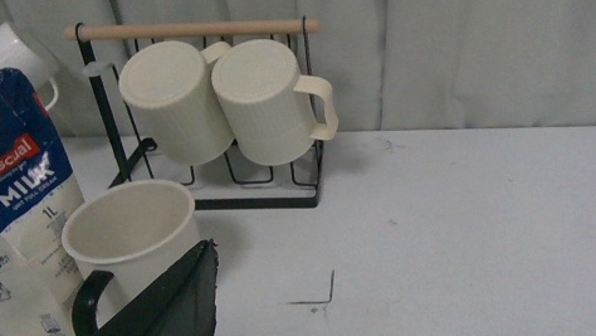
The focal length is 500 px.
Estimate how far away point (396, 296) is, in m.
0.413
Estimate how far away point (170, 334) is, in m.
0.079
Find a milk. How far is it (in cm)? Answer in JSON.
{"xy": [11, 200], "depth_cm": 32.8}
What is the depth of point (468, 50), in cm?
55.8
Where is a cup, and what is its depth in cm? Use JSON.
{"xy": [133, 234], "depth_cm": 42.1}
